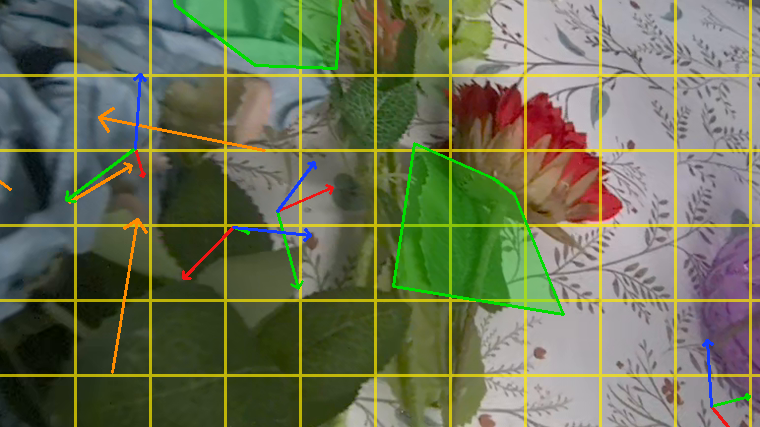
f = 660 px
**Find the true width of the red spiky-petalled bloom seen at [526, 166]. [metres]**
Around 0.055 m.

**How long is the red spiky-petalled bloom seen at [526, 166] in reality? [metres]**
Around 0.084 m.

